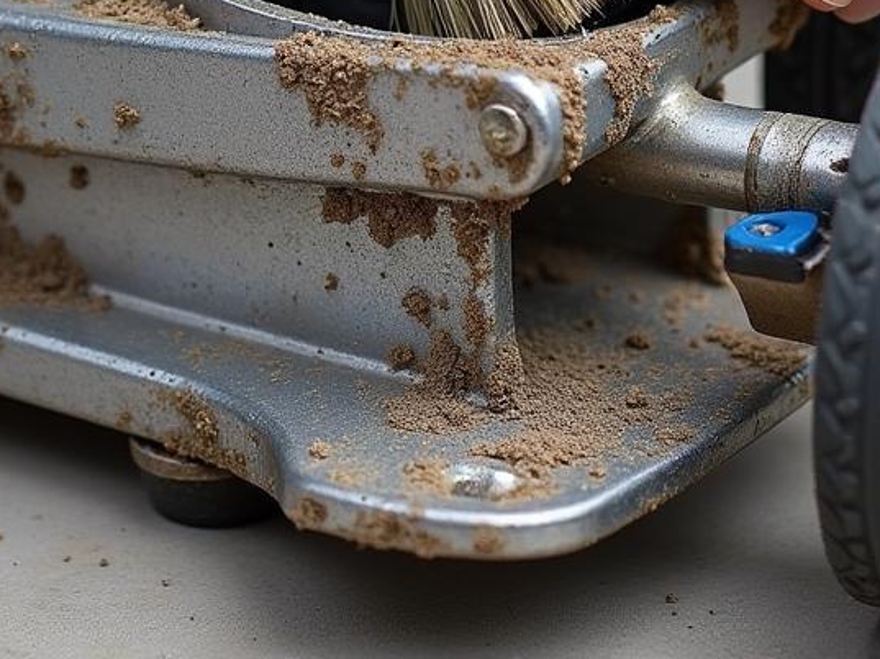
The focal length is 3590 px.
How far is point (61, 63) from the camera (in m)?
0.497
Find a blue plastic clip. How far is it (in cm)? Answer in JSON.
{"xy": [774, 243], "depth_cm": 46.0}
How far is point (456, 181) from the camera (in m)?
0.465
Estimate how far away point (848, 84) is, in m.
0.549
